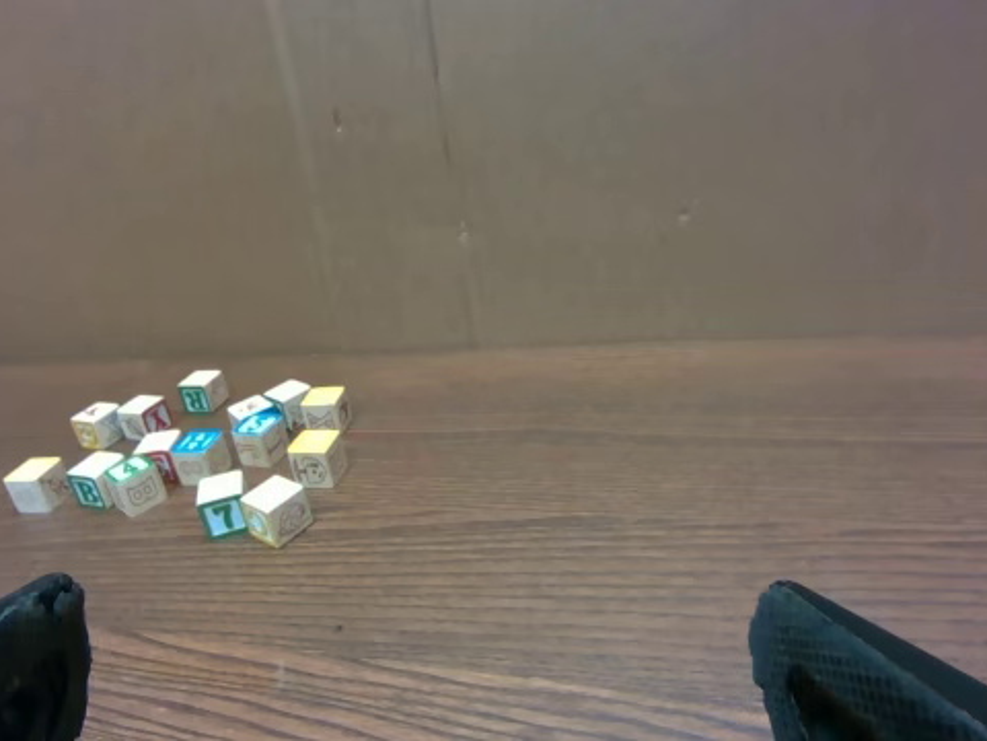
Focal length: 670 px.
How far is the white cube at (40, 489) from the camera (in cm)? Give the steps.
Actual span ≈ 4.1 cm
Edge pixels: (27, 462), (51, 510)
Span in the image = sqrt((51 - 27)^2 + (510 - 462)^2) = 54 px
Distance from the camera = focal length * actual span / span in the image = 670 * 4.1 / 54 = 50.9 cm
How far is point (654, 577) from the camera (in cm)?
34.6
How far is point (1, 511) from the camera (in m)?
0.516
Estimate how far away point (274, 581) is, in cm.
39.1
